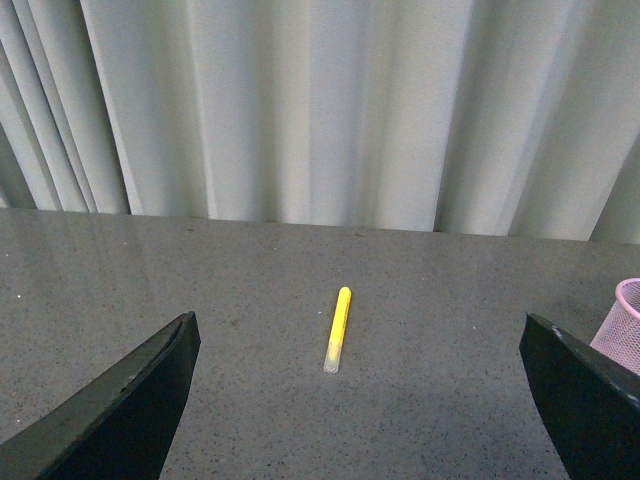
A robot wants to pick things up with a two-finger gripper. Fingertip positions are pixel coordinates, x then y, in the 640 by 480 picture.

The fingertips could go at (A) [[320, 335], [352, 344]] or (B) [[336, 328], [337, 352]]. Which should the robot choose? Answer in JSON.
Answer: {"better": "A", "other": "too_narrow"}

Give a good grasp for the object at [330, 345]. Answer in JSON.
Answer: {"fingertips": [[324, 322], [355, 327]]}

